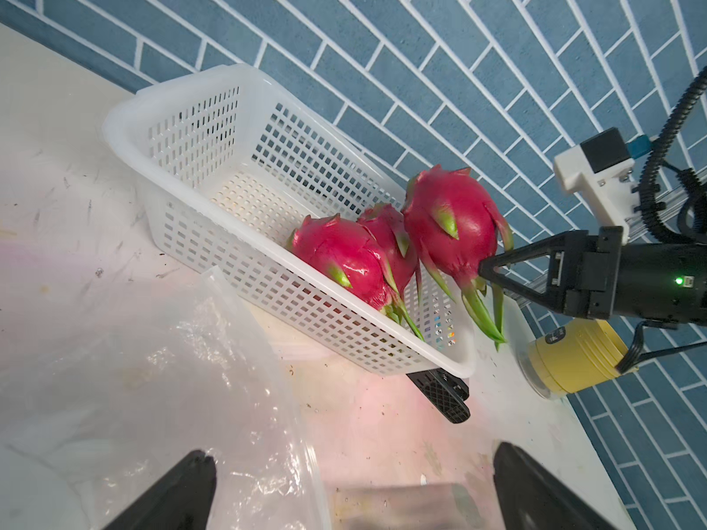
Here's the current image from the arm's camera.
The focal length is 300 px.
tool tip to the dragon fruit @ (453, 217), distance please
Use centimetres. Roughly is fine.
The fingertips are 22cm from the dragon fruit @ (453, 217).
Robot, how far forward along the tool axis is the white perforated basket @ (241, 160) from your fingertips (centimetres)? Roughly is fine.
Roughly 36cm.
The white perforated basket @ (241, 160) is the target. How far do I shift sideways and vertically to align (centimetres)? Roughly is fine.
I'd say 15cm to the left and 5cm up.
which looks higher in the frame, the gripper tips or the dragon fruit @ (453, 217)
In the frame, the dragon fruit @ (453, 217) appears higher than the gripper tips.
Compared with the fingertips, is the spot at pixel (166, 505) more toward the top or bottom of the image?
The spot at pixel (166, 505) is closer to the bottom edge than the fingertips.
